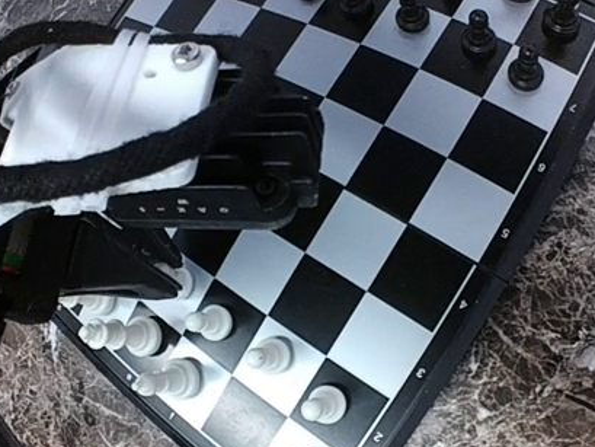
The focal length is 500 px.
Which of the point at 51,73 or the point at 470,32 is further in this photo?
the point at 470,32

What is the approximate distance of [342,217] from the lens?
0.687 feet

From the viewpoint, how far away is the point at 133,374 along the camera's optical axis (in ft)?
0.76

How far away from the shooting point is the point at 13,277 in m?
0.12

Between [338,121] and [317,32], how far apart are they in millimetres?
51

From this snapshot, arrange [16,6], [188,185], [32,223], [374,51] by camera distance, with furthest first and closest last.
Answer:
[16,6] > [374,51] > [32,223] > [188,185]

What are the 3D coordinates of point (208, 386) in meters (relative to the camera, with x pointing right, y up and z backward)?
(-0.041, -0.073, -0.215)

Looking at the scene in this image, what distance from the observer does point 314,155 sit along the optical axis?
0.366ft

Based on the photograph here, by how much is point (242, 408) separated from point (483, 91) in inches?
6.83

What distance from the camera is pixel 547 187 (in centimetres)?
18.3

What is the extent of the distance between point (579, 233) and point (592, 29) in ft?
0.31

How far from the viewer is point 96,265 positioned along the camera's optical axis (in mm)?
150

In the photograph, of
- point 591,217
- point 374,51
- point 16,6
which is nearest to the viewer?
point 591,217

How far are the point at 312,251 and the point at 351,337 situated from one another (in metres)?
0.04

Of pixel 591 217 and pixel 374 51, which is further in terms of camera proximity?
pixel 374 51

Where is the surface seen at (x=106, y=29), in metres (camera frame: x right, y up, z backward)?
(-0.049, 0.050, -0.116)

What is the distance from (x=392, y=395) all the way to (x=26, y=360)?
0.23 m

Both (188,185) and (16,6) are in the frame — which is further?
(16,6)

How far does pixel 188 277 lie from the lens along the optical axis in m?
0.23

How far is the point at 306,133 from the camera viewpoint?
0.348ft

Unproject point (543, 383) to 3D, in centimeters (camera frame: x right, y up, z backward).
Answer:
(10.2, -6.5, -18.1)

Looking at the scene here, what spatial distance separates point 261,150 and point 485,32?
140 millimetres

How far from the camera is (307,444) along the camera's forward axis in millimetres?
194
